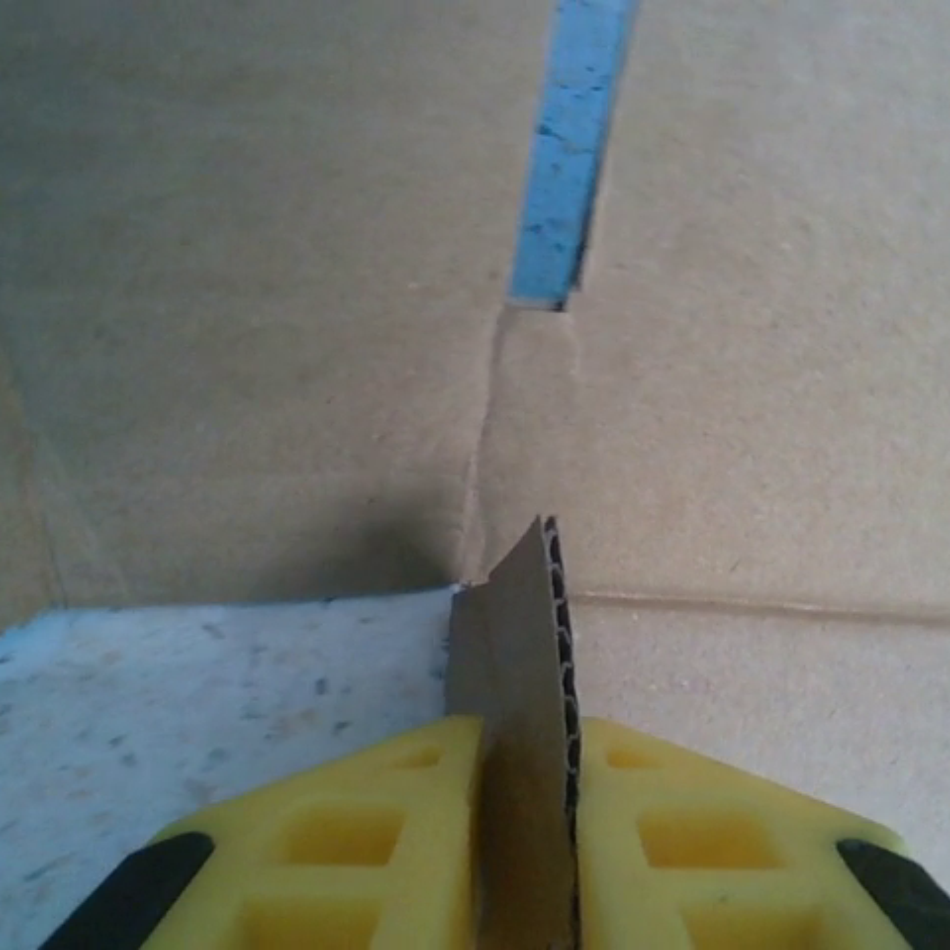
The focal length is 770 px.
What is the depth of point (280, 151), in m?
0.138
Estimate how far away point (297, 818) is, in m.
0.068
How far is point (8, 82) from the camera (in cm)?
12.8
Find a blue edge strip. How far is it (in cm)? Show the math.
Pixel: (567, 173)
Edge pixels: (533, 144), (601, 158)
Apparent size = sqrt((601 - 533)^2 + (158 - 144)^2) = 69 px
Physical size: about 1.3 cm
Distance = focal length * physical size / apparent size = 770 * 1.3 / 69 = 14.5 cm
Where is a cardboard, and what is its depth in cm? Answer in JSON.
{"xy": [509, 667], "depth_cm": 9.3}
